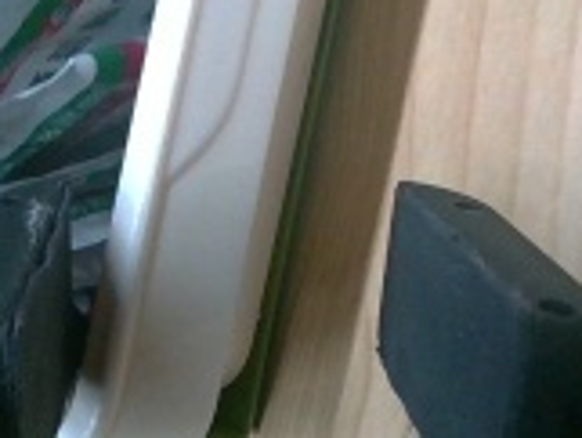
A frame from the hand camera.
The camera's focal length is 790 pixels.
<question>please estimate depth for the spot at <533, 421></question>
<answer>78 millimeters.</answer>
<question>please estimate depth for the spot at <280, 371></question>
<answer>161 millimeters.</answer>
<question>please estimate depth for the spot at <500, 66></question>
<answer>136 millimeters.</answer>
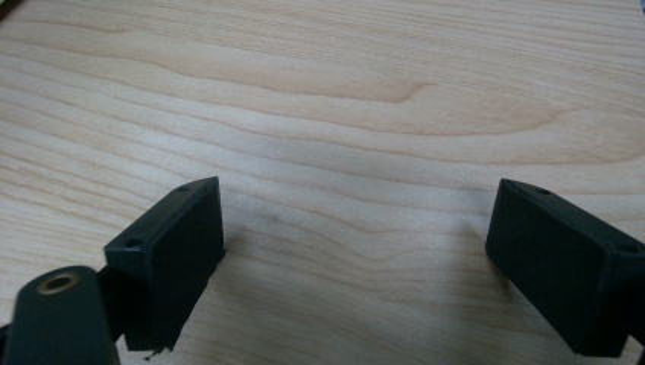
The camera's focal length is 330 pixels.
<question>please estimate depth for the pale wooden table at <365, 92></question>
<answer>130 millimeters.</answer>
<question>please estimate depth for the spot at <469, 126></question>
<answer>122 millimeters.</answer>
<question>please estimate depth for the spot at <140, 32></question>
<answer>148 millimeters.</answer>
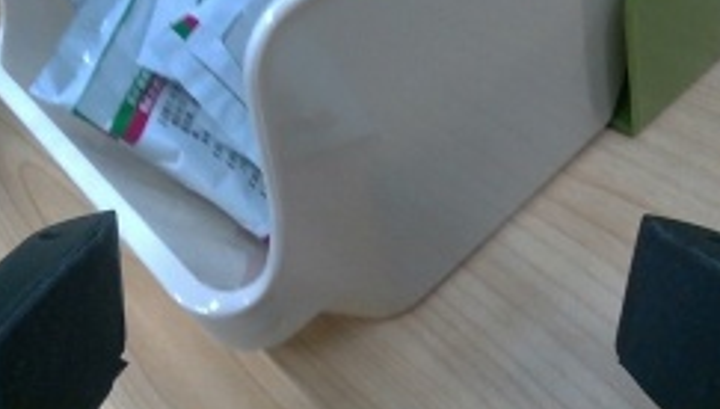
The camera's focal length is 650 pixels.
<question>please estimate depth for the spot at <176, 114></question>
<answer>156 millimeters.</answer>
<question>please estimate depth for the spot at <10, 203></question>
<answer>223 millimeters.</answer>
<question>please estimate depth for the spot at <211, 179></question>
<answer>161 millimeters.</answer>
